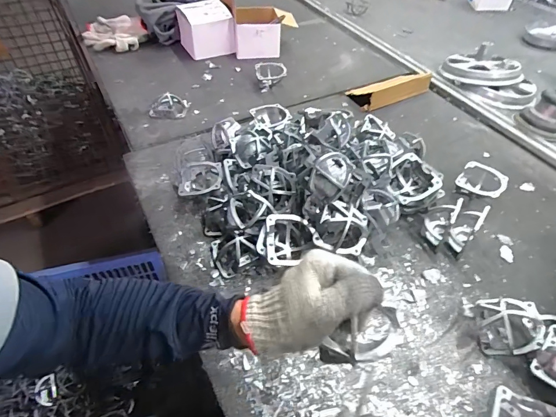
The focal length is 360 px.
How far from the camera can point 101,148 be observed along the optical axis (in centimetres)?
154.8

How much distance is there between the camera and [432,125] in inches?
34.62

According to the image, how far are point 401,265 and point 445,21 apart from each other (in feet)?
4.54

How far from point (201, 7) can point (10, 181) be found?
1.03 meters

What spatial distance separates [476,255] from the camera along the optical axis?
61.4cm

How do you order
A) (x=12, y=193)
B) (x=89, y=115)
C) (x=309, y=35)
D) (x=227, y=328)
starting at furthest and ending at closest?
(x=89, y=115), (x=12, y=193), (x=309, y=35), (x=227, y=328)

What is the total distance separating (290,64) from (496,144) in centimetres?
58.3

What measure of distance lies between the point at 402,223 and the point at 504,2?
1273 mm

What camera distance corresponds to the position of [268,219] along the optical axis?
21.90 inches

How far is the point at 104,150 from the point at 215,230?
116.2 centimetres

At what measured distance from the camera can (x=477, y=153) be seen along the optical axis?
0.81m

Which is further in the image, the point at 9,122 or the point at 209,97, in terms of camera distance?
the point at 9,122

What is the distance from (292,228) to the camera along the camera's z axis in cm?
59.2

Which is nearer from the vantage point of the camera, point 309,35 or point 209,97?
point 209,97

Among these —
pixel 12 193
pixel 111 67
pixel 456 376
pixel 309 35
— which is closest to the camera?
pixel 456 376

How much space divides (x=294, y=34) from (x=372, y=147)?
0.72 m

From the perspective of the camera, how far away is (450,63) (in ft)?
3.30

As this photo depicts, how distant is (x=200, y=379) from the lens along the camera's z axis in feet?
3.62

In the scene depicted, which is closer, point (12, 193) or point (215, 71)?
point (215, 71)

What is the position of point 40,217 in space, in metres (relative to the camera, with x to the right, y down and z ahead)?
(-0.999, 0.038, 1.498)

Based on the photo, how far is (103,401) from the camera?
3.384ft

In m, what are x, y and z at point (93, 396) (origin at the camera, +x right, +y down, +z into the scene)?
(-0.528, 0.540, 1.021)

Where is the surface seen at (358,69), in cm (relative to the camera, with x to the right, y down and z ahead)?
(23.3, -40.4, 103.9)
